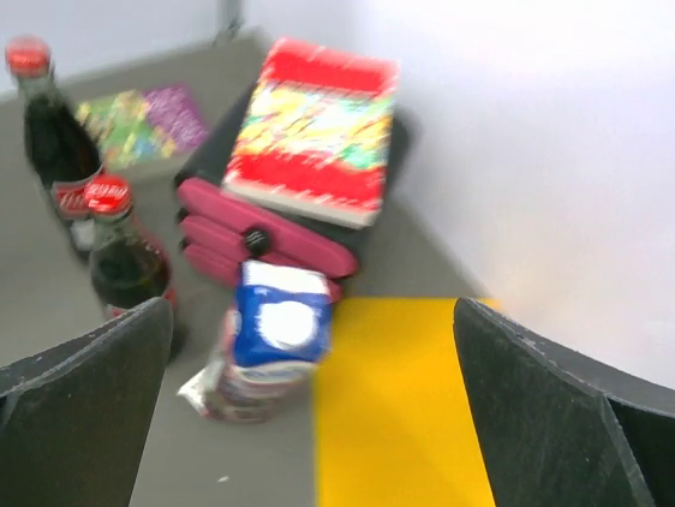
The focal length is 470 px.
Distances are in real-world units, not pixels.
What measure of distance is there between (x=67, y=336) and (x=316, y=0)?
0.546 meters

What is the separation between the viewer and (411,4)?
539 millimetres

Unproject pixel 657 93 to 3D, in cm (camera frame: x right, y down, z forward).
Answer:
(26.3, -13.2, 38.8)

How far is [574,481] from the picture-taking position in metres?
0.083

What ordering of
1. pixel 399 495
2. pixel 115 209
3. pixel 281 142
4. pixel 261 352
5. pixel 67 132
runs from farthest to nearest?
1. pixel 399 495
2. pixel 281 142
3. pixel 67 132
4. pixel 261 352
5. pixel 115 209

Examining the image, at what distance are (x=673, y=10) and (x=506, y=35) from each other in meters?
0.143

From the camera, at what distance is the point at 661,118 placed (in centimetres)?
39.5

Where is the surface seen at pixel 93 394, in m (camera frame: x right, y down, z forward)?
(-0.051, 0.029, 0.096)

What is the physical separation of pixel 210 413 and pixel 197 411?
19 millimetres

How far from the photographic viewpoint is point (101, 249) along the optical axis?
0.333 m

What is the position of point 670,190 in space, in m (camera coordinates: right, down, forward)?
(0.290, -0.055, 0.412)

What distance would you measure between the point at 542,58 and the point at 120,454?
1.579ft

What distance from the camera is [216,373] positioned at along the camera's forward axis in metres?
0.400

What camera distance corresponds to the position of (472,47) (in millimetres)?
502

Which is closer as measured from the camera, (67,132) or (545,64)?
(67,132)

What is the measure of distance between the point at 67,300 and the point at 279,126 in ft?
1.026

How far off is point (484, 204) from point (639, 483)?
54.1 centimetres

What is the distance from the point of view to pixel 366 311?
1.956 ft

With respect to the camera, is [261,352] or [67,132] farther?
[67,132]

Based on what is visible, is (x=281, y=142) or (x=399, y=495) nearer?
(x=281, y=142)

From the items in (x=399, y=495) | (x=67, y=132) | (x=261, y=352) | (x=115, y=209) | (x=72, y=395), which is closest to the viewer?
(x=72, y=395)

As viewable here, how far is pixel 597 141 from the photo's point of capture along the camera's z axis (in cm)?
44.3

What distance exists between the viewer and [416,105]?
1.965 ft
